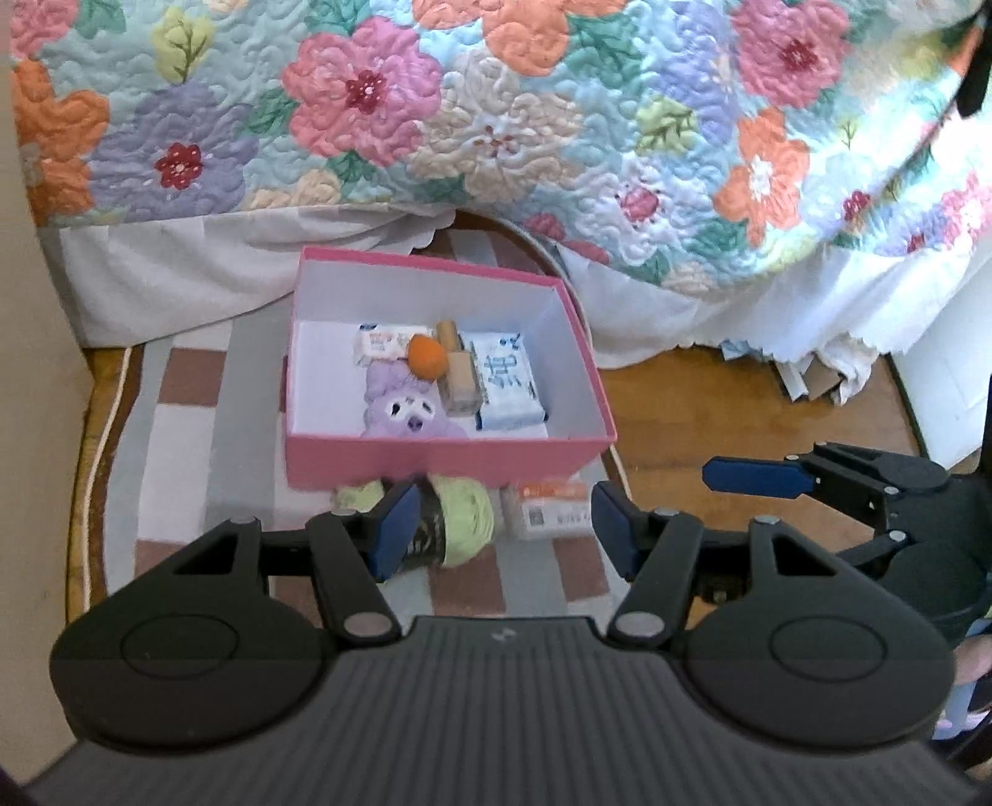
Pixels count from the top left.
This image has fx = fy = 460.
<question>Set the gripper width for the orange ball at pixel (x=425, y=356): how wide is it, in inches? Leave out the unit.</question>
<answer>1.6</answer>
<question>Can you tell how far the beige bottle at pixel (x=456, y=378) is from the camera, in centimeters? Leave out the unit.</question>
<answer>47.4</answer>
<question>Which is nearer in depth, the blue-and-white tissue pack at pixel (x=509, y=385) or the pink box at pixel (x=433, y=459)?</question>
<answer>pink box</answer>
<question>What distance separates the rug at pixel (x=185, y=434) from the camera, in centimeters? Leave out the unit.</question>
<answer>35.5</answer>
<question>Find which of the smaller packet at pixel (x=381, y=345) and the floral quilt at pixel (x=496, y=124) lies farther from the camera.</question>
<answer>smaller packet</answer>
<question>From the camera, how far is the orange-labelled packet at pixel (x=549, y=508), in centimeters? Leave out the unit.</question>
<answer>43.3</answer>
